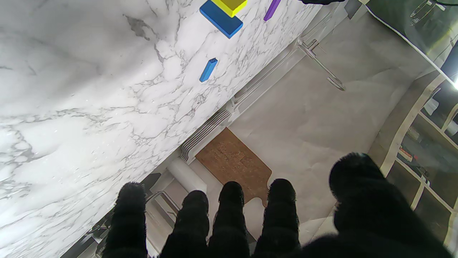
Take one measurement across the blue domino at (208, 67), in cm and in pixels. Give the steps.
True size ≈ 4.6 cm
Endpoints: (202, 81), (214, 58)
Apparent size = √((214 − 202)² + (81 − 58)²) = 26 px
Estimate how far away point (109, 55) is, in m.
0.153
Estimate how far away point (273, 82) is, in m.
0.781
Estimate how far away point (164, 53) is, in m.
0.209
